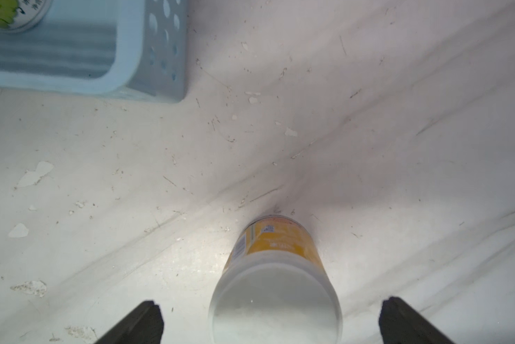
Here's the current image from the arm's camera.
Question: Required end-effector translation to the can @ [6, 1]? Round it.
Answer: 7 inches left, 5 inches up and 5 inches forward

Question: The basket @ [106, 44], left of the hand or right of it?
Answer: left

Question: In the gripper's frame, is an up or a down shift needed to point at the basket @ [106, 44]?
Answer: up

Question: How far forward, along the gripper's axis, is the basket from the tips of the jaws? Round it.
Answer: 5 inches

